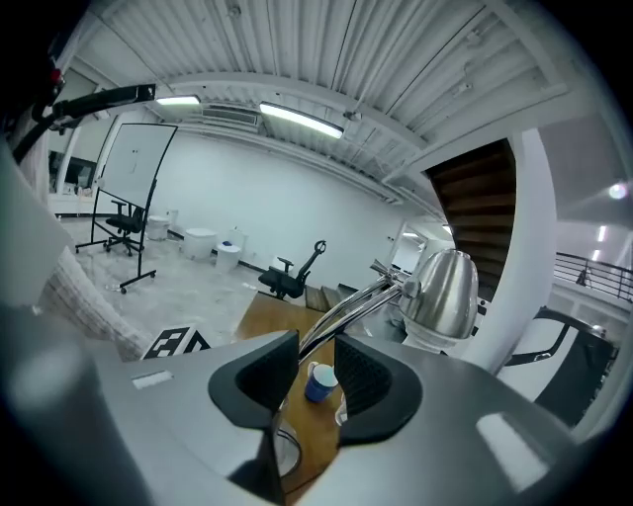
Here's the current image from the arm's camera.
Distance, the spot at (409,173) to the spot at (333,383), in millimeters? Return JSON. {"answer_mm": 2505}
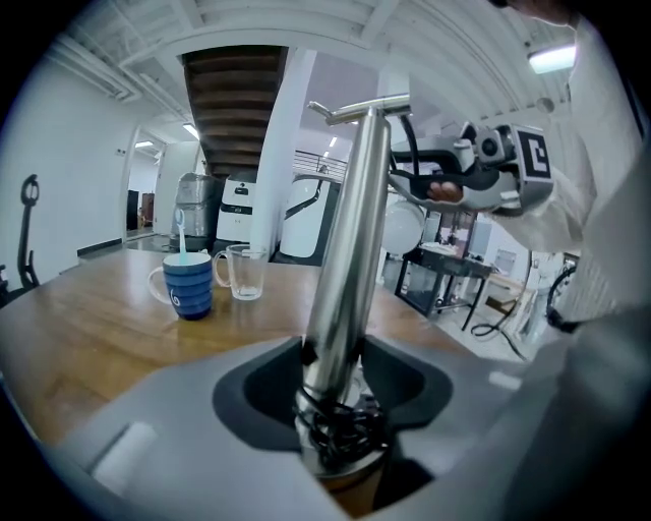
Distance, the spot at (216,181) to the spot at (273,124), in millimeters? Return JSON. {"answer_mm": 1370}
